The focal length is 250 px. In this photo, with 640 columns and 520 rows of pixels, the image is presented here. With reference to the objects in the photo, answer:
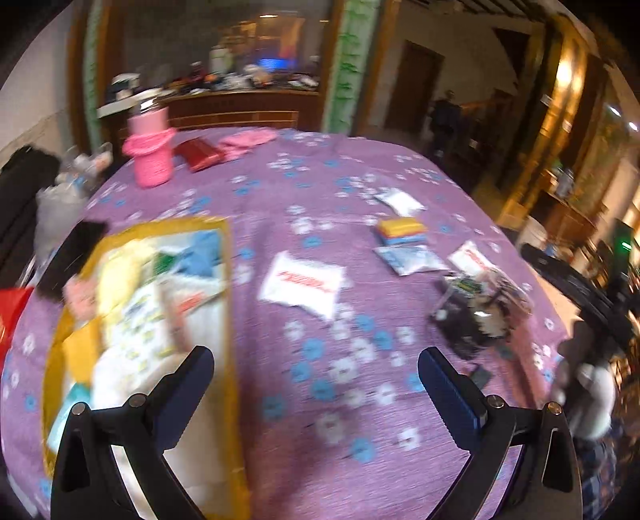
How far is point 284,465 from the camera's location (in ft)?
0.467

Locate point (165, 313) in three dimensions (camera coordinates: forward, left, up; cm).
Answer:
(14.8, 10.6, -2.6)

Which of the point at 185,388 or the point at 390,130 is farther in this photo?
the point at 390,130

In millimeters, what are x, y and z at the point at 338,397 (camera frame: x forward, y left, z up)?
(191, -19, -103)

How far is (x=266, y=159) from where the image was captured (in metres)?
0.481

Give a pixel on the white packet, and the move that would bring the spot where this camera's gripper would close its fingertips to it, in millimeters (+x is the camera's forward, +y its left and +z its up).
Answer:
(302,284), offset (129, 14, 26)

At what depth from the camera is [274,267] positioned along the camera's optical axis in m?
0.272

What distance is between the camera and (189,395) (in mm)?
77

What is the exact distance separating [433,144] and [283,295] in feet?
11.683

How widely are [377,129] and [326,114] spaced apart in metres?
3.409

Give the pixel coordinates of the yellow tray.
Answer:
[230,320]

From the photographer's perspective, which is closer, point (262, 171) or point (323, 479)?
point (323, 479)

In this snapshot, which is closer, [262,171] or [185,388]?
[185,388]

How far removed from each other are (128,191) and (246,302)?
0.355m

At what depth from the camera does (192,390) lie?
0.081 meters

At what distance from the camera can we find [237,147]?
18.58 inches

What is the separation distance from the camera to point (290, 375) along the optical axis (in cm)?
19.8

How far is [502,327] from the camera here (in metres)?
0.202

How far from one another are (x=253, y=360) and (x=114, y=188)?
0.448m
